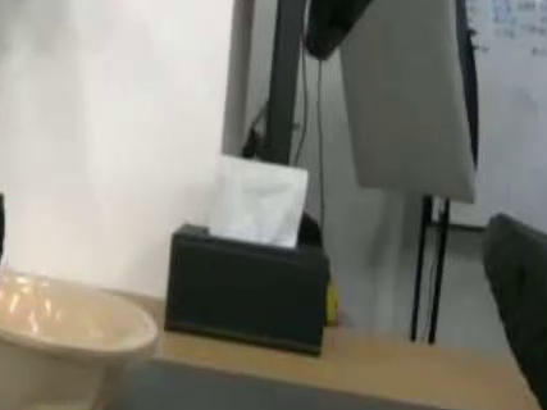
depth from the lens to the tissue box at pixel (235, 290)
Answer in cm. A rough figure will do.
About 78 cm from the camera.

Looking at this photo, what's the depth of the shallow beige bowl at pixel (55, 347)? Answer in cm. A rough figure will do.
About 44 cm.

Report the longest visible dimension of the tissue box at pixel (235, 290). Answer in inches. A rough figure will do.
8 in or so.

